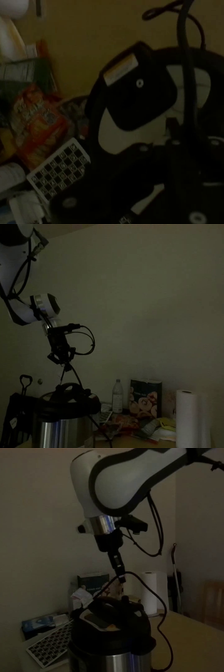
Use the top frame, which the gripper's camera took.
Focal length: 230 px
(1) The spot at (25, 35) further away than the spot at (85, 98)? (Y/N)
Solution: Y
(2) How far does the camera sit from the spot at (67, 129)? (Unit: centimeters)
Solution: 60.8 centimetres
(3) Give the depth of the spot at (13, 82) relative to the camera. (Unit: centimeters)
Solution: 67.4 centimetres
(4) Which is nearer to the camera, would you say: the spot at (83, 86) or the spot at (214, 182)?
Solution: The spot at (214, 182)
(5) The spot at (214, 182) and the spot at (155, 12): distance? (Unit: centimeters)
Solution: 52.1 centimetres
